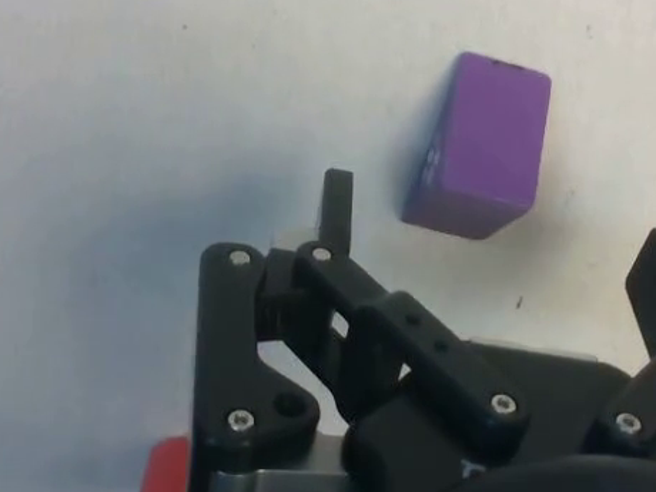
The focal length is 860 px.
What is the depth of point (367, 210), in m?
0.282
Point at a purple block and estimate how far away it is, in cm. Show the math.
Pixel: (477, 181)
Opposite edges: (460, 235), (510, 64)
Apparent size = sqrt((510 - 460)^2 + (235 - 64)^2) = 178 px
True size ≈ 5.5 cm
Distance = focal length * true size / apparent size = 860 * 5.5 / 178 = 26.6 cm
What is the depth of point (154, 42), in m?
0.247
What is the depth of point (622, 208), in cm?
28.5
